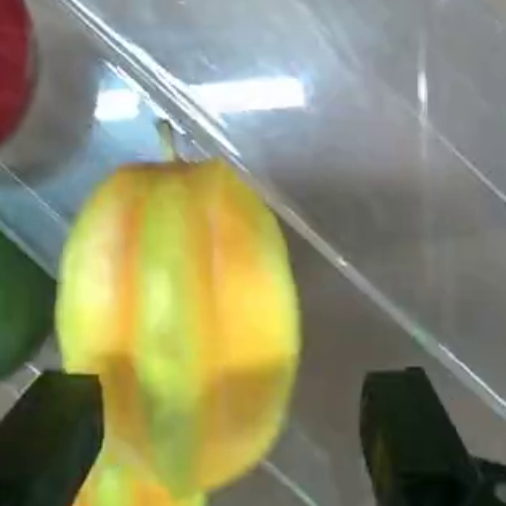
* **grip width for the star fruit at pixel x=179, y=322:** 7.1 cm
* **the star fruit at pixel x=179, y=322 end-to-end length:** 10.0 cm
